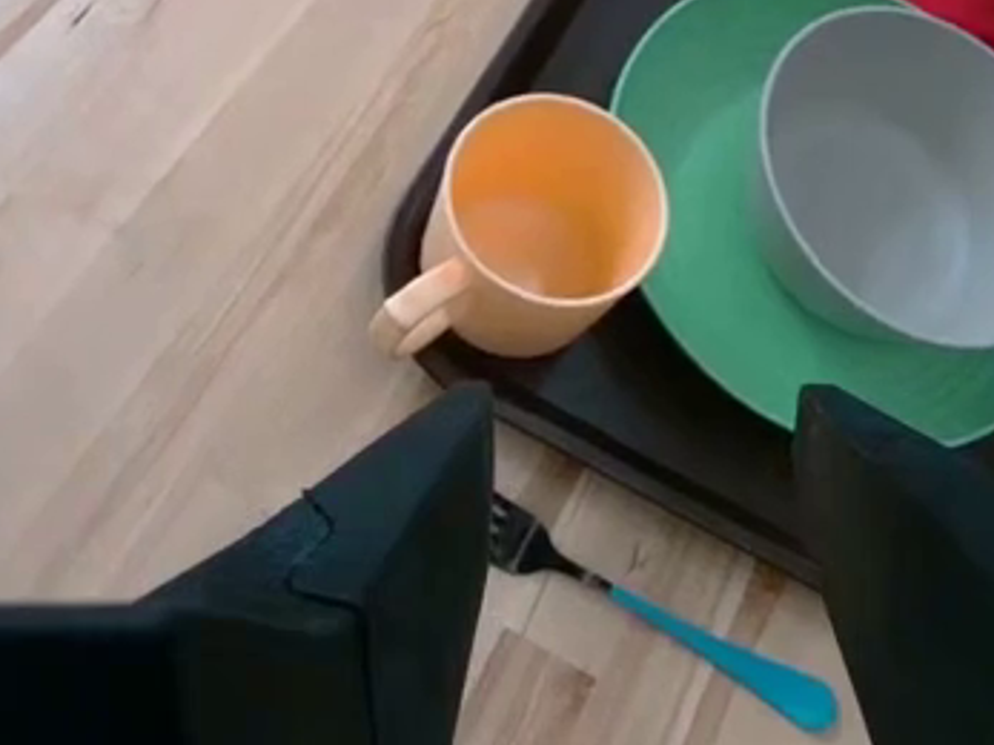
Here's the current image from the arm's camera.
Question: Compared with the spot now at the image centre, does the plate at (760, 345) slip out of the picture later or earlier when the camera turns left?
Answer: earlier

Question: If you crop this photo a little at a time from the bottom edge, which of the fork at (525, 554) or the orange cup at (551, 204) gets cut off first?
Answer: the fork

